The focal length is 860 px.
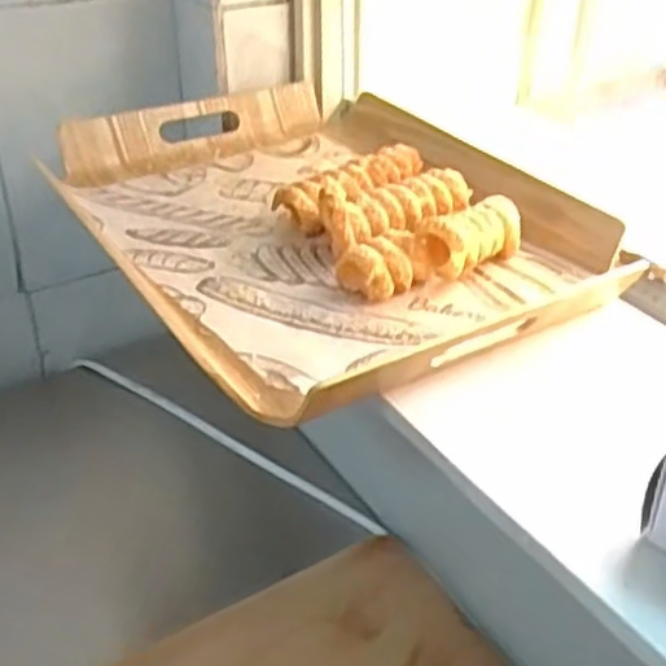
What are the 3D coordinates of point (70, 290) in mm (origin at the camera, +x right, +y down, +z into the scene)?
(-295, -48, 982)

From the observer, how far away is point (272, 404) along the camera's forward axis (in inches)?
19.15

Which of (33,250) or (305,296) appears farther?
(33,250)

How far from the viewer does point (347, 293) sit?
59.1 centimetres

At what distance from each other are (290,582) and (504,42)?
599 mm

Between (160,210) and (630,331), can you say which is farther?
(160,210)

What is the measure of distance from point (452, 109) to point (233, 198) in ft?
1.10

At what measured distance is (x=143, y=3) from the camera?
0.85 m

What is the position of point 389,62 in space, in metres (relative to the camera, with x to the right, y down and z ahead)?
(0.058, -0.279, 0.876)

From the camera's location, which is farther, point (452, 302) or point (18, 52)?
point (18, 52)

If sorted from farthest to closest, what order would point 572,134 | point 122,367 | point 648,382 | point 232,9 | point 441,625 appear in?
1. point 122,367
2. point 572,134
3. point 232,9
4. point 441,625
5. point 648,382

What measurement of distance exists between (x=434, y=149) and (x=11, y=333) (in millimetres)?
525

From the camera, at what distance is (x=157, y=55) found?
2.912 feet

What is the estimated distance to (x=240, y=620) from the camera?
705mm

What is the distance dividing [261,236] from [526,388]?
0.24 m

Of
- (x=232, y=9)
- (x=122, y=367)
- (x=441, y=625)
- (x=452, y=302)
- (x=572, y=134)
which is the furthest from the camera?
(x=122, y=367)

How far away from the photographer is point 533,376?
20.88 inches

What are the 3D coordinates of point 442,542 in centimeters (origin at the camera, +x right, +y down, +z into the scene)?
(9.3, 17.6, 73.0)

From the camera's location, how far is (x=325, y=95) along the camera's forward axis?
0.86m

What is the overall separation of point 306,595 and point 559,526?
34.7 cm

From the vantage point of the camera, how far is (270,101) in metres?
0.83

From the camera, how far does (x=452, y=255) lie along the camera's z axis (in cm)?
58.1

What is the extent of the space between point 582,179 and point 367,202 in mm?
307
